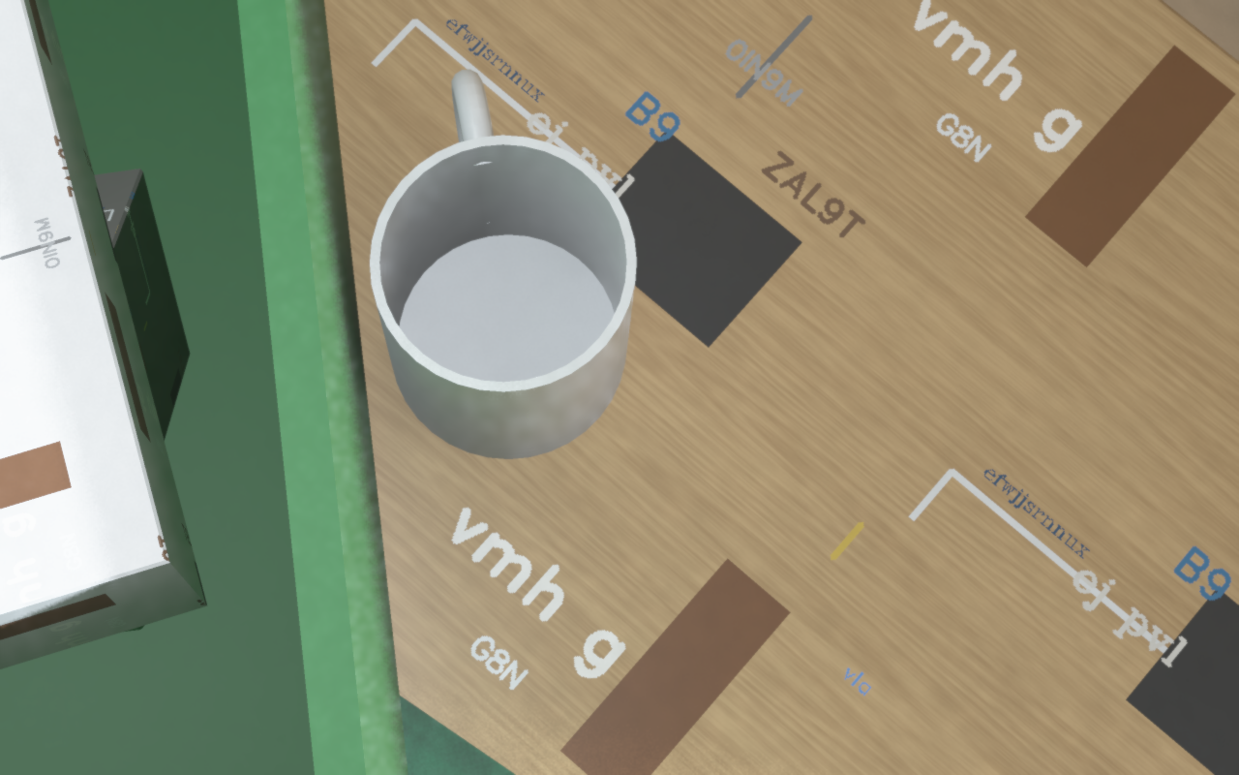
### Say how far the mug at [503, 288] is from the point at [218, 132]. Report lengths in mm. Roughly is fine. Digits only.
114

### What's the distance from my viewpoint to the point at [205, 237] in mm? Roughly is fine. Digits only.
854

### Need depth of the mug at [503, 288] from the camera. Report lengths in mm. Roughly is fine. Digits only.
854

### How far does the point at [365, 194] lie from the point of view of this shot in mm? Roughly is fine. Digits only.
864

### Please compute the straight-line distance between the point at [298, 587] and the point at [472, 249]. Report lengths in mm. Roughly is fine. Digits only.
267

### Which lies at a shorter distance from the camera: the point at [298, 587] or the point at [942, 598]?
point at [298, 587]

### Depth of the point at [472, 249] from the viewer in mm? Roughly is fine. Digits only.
856

